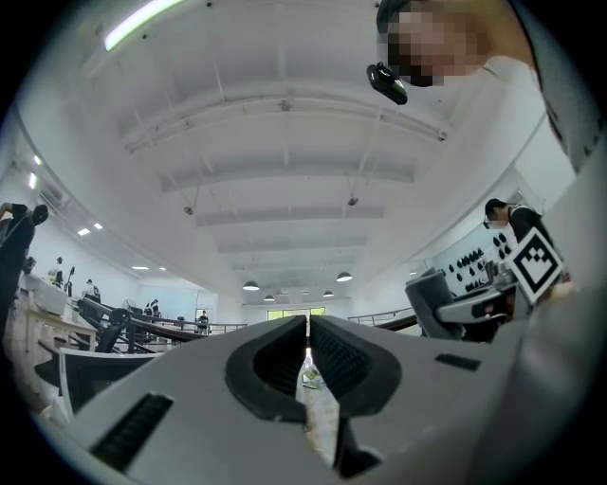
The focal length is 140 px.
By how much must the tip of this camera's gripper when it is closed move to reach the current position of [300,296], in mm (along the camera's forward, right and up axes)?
(6737, -214, -2668)

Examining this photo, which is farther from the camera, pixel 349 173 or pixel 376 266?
pixel 376 266

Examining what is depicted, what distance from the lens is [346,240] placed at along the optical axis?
4.908 m

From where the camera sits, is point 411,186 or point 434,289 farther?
point 411,186

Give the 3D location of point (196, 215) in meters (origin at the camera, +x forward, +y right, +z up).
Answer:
(3.203, -2.814, 0.684)

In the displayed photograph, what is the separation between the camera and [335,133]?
1945mm

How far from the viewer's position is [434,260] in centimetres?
376.3

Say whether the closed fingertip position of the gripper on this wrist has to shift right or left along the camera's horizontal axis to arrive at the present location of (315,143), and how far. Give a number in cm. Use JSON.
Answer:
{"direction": "right", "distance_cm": 17.6}

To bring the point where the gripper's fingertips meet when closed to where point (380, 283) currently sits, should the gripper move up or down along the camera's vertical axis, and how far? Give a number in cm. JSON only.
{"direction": "down", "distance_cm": 152.7}

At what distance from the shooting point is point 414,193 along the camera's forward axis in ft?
9.635

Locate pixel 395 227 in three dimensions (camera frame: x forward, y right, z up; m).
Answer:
(3.814, 2.684, 0.408)

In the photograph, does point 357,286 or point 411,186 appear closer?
point 411,186

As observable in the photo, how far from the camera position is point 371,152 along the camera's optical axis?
88.52 inches

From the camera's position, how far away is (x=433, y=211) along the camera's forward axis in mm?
2435

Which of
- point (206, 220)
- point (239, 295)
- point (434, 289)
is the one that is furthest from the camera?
point (239, 295)

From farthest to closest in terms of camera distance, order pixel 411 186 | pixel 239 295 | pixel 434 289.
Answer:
pixel 239 295, pixel 411 186, pixel 434 289

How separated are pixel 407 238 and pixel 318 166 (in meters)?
2.939

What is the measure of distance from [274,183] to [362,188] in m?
1.977

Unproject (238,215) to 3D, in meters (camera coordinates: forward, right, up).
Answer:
(3.553, -1.738, 0.691)

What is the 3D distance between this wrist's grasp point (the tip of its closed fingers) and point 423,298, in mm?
193

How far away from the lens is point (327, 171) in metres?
2.559

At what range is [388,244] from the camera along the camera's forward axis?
164.54 inches

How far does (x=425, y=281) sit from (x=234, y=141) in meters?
2.750

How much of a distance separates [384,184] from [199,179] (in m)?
4.006

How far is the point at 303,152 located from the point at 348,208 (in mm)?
1995

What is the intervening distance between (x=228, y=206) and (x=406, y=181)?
4.251 m

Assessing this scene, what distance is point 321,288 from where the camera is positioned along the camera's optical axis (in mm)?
7131
